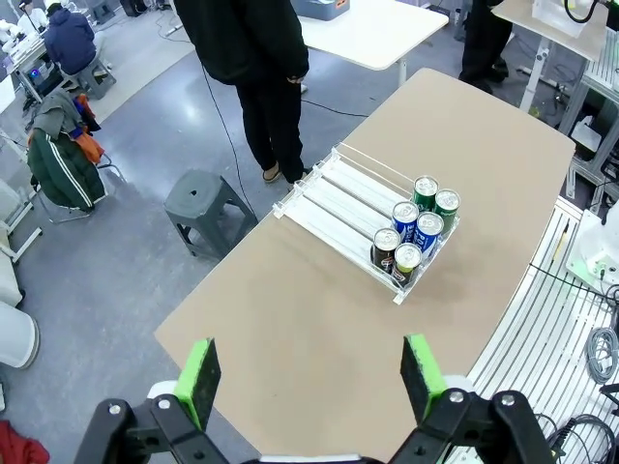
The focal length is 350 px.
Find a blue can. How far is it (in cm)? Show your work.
Location: (404, 215)
Endpoints: (392, 221), (416, 221)
Size in pixels = 416 - 392 = 24 px
Real size ~ 4.7 cm
Distance = focal length * real size / size in pixels = 350 * 4.7 / 24 = 68.5 cm
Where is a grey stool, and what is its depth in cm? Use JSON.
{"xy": [194, 203], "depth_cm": 153.3}
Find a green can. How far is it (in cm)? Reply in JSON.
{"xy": [448, 198], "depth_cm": 65.8}
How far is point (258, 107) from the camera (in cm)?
156.4
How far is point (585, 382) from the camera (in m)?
0.648
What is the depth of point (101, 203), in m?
2.218
